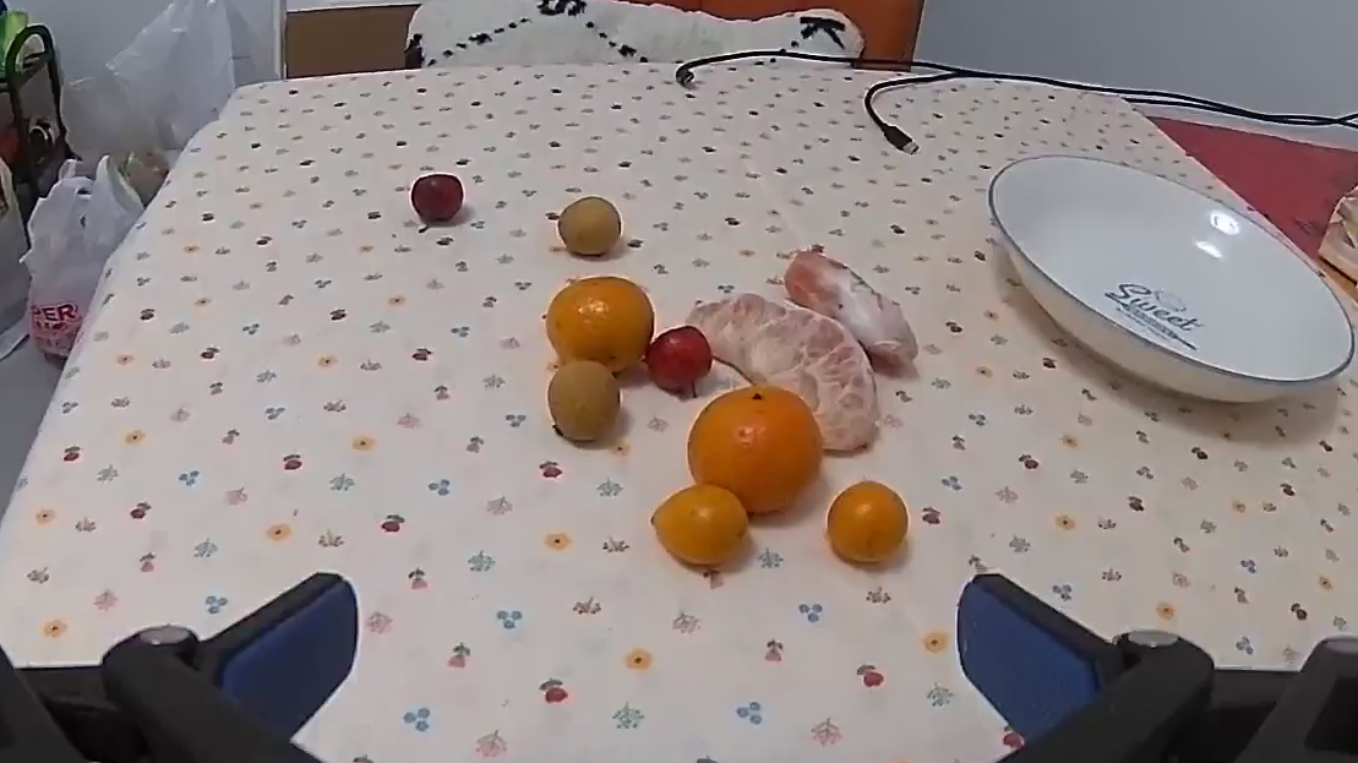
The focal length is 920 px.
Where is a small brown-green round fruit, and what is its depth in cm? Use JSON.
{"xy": [585, 396], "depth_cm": 30.4}
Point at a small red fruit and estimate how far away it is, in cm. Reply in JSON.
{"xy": [681, 358], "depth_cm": 32.7}
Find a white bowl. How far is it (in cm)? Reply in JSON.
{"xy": [1163, 281], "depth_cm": 43.5}
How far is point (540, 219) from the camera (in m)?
0.43
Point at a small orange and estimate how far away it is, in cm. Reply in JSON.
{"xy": [756, 440], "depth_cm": 27.7}
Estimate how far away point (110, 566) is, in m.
0.24
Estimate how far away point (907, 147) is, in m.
0.54
